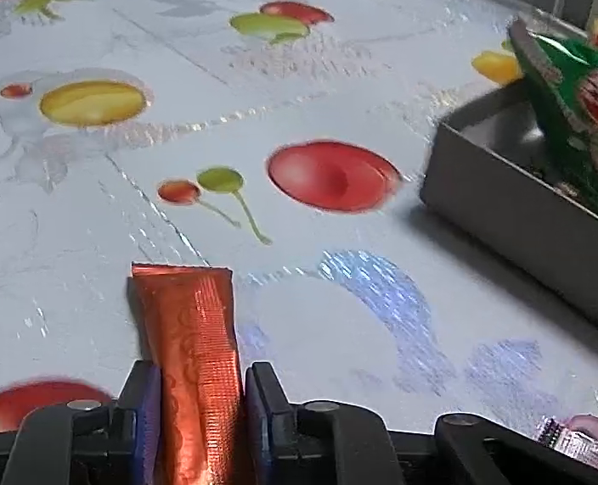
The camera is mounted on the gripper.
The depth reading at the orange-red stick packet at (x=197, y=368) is 162mm.
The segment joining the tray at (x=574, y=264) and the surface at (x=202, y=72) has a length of 228mm.
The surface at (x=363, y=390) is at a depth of 190mm.
